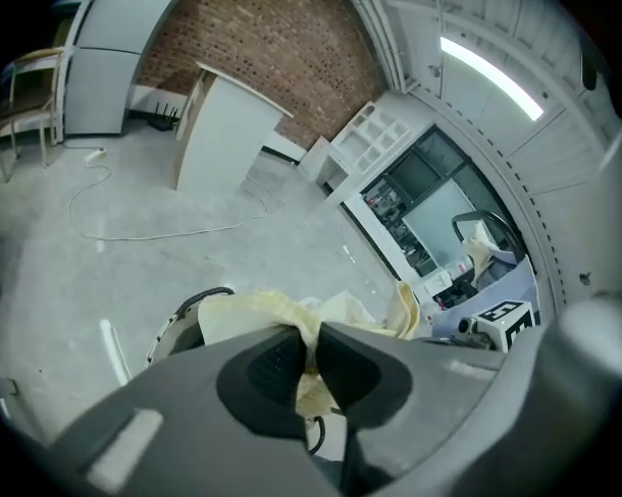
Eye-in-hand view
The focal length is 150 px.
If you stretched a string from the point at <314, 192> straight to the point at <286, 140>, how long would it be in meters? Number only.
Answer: 1.03
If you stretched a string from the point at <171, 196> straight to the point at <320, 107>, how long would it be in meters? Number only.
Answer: 2.54
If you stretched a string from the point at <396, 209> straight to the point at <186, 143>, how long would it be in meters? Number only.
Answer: 3.34
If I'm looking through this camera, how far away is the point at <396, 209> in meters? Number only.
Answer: 2.87
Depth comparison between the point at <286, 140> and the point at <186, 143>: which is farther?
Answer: point at <286, 140>
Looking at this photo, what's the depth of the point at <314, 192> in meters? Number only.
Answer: 2.47
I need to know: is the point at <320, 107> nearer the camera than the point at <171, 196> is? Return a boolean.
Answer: False
